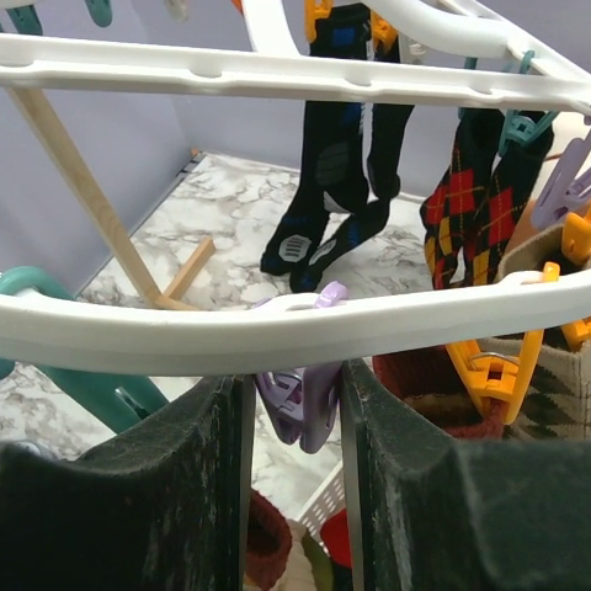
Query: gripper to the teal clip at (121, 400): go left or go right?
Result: Left.
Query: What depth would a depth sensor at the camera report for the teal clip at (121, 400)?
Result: 12.0 centimetres.
